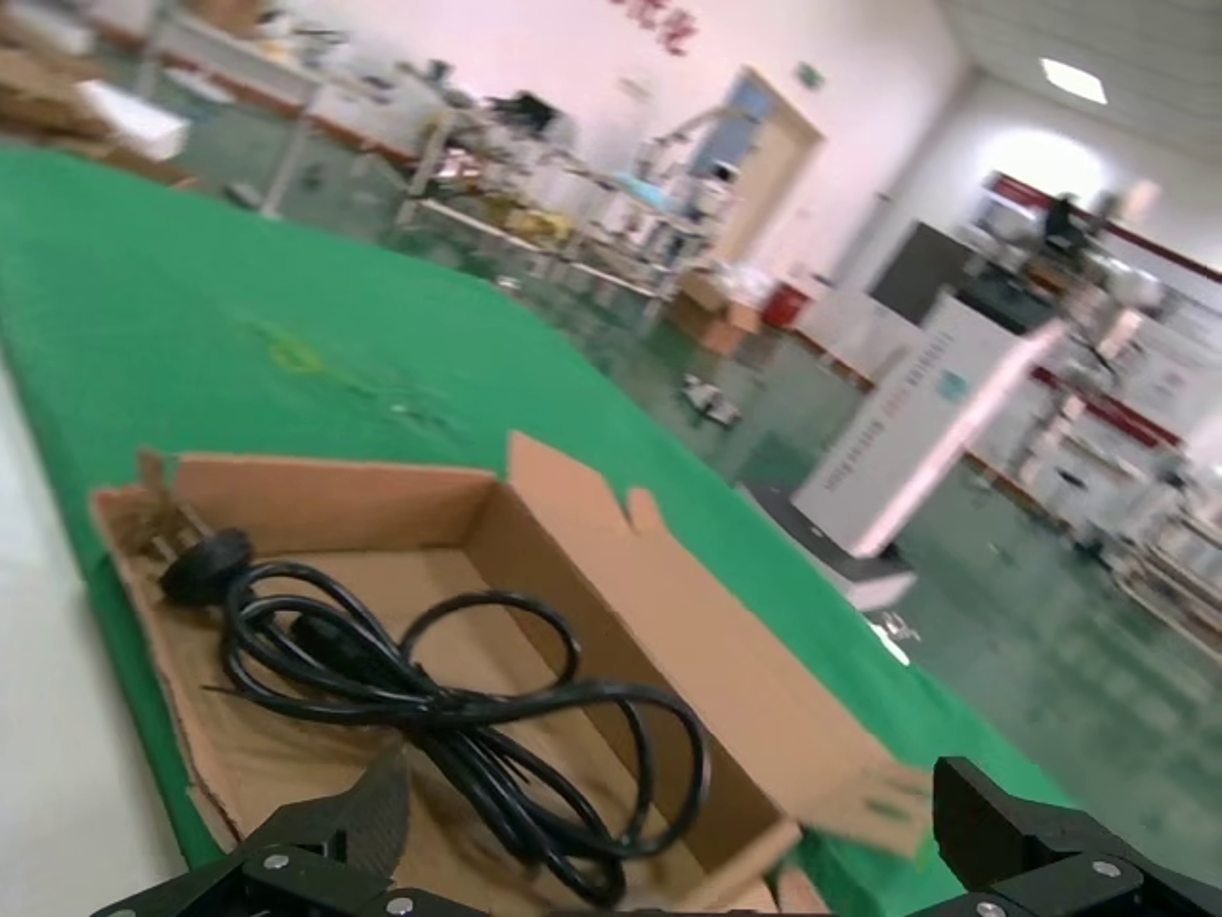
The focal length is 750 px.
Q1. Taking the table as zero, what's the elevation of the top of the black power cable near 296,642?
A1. Measured up from the table, the highest point of the black power cable near 296,642 is at 58 mm.

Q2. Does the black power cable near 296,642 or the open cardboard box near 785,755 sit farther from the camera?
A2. Between the black power cable near 296,642 and the open cardboard box near 785,755, the more distant from the lens is the open cardboard box.

